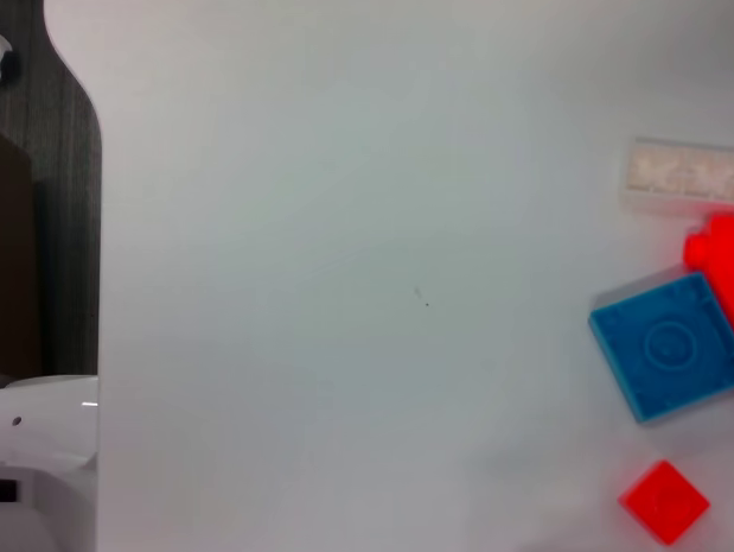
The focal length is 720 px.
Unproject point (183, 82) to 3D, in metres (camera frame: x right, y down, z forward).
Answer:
(-0.062, -0.065, 0.246)

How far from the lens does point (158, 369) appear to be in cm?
22.0

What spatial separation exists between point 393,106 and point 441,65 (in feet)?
0.067

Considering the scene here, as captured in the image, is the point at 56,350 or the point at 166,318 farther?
the point at 56,350

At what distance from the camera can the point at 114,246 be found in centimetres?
23.4

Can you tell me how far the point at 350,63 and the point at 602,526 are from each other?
0.523 feet

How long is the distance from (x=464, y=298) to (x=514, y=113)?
0.061 m

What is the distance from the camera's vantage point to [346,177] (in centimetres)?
22.7

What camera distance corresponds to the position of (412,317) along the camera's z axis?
0.694 feet

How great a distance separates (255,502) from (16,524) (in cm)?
43.9

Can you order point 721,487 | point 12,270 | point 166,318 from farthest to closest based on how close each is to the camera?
1. point 12,270
2. point 166,318
3. point 721,487

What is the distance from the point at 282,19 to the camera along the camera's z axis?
0.247m

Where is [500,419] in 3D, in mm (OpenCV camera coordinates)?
(37, 40, 200)

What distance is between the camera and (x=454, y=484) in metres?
0.197

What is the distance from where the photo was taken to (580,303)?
20.5 cm

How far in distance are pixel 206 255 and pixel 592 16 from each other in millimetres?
143

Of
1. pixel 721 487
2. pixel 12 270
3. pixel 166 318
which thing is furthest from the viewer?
pixel 12 270

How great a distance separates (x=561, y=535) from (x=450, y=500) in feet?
0.099

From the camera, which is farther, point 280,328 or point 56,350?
point 56,350

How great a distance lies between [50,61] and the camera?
1104 mm

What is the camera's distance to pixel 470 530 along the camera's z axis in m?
0.193

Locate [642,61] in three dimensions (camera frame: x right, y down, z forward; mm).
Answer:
(84, -66, 222)
